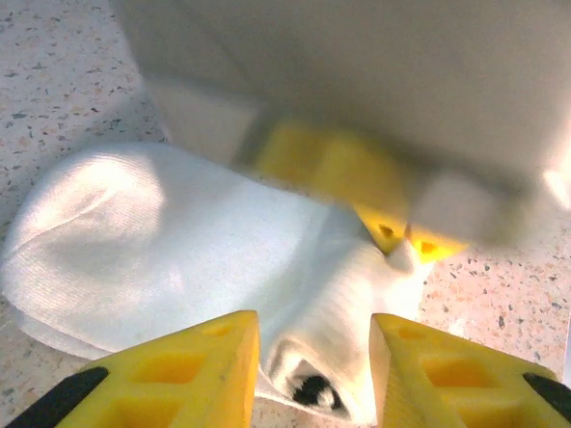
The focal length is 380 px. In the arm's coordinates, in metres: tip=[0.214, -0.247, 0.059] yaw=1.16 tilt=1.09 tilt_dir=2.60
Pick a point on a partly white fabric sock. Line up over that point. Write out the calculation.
Partly white fabric sock: at (140, 242)
Going straight down, the gripper lands at: (310, 337)
Offset right in the picture ≈ -0.057 m
Offset up in the picture ≈ 0.041 m
Picture right, in the arm's axes = (cos(yaw), sin(yaw)) = (cos(1.16), sin(1.16)) = (0.399, 0.917)
Picture up, in the arm's axes = (-sin(yaw), cos(yaw)) = (-0.917, 0.399)
Move = offset right × picture right + offset up × picture up = -0.057 × (0.399, 0.917) + 0.041 × (-0.917, 0.399) = (-0.060, -0.036) m
New position = tip + move = (0.214, -0.247) + (-0.060, -0.036) = (0.154, -0.283) m
Distance to move = √((-0.060)² + (-0.036)²) = 0.070 m
Already lined up (within 0.02 m)? 0.070 ≥ 0.02, so no
